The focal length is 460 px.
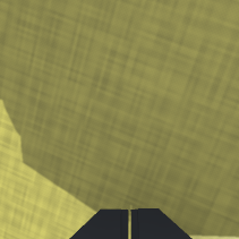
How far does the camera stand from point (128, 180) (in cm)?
13.6

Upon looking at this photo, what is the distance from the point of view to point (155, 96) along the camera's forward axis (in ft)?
0.415

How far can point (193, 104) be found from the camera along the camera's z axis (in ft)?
0.406

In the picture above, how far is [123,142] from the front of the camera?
133mm

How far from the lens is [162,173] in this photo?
13.2 cm

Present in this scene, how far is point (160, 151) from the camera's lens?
0.130 m
